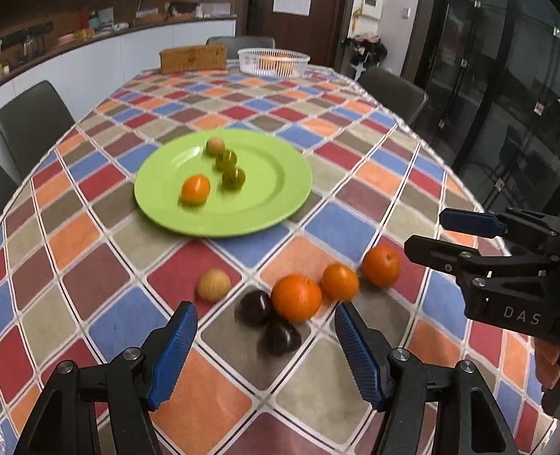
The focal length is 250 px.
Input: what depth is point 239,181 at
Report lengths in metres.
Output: 0.279
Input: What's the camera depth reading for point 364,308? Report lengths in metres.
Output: 0.210
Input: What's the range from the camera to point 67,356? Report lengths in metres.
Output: 0.133
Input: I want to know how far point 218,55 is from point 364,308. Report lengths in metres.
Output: 0.936
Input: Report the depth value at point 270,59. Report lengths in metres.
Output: 0.661
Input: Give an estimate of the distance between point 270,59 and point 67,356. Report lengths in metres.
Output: 0.851
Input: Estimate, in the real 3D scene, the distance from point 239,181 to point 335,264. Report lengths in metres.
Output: 0.144
